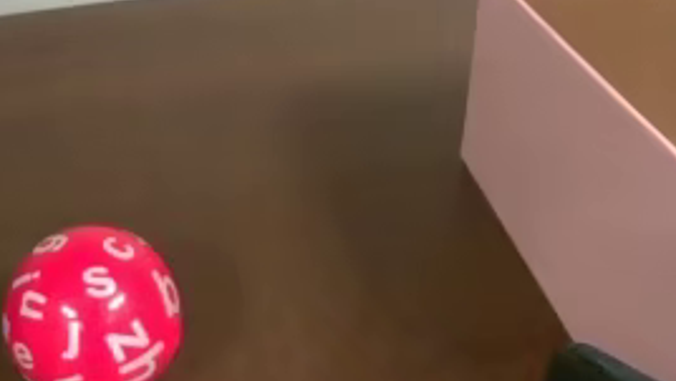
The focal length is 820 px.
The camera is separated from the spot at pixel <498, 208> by 39.9 centimeters.
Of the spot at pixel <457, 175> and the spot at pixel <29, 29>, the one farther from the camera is the spot at pixel <29, 29>.
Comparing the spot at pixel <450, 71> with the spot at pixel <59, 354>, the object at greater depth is the spot at pixel <450, 71>.
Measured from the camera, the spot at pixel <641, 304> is 29.4 centimeters away.
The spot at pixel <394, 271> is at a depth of 36.9 centimeters.
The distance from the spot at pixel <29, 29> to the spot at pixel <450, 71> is 29.5 centimeters.
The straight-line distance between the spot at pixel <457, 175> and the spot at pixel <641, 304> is 14.5 centimeters.
